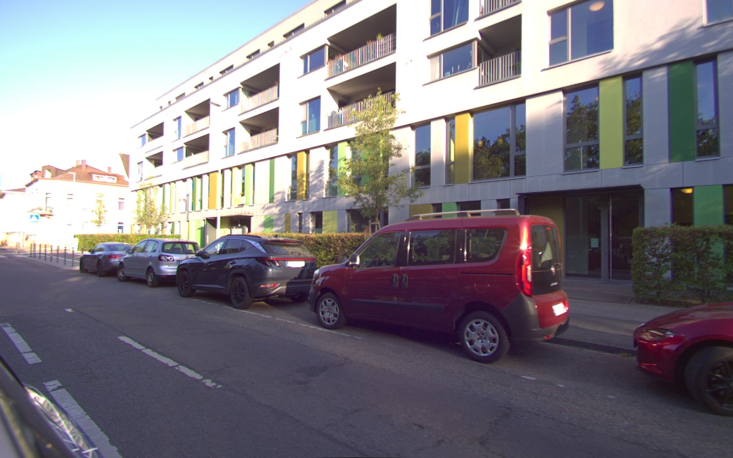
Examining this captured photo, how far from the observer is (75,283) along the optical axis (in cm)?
1185

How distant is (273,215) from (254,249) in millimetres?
17220

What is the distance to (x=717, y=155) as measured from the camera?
10.9 metres

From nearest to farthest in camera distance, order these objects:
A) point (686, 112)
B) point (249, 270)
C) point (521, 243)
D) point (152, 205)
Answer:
1. point (521, 243)
2. point (249, 270)
3. point (686, 112)
4. point (152, 205)

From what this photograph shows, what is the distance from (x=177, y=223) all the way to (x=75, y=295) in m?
28.0

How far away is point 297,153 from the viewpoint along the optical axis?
23607 millimetres

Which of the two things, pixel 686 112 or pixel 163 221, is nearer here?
pixel 686 112

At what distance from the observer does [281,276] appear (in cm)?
810

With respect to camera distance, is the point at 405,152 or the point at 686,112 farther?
the point at 405,152

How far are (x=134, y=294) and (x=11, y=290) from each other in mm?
3656

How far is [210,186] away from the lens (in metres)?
31.1

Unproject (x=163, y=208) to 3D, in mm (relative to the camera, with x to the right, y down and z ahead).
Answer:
(-19306, -1866, 37258)

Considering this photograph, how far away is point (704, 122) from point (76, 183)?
66.4 meters

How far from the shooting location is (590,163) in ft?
43.2

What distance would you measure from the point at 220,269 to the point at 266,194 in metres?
17.3

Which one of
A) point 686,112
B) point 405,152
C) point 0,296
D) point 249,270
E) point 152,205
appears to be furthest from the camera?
point 152,205

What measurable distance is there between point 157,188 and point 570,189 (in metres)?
32.2

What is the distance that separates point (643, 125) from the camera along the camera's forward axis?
12.2 meters

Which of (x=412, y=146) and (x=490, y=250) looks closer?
(x=490, y=250)

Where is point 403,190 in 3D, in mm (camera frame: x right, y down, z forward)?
(2036, -1713, 18173)

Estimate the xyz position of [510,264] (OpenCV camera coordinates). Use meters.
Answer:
(1.80, 0.43, 4.57)

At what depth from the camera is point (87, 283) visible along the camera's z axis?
1206cm

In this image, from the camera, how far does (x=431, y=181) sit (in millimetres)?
17066
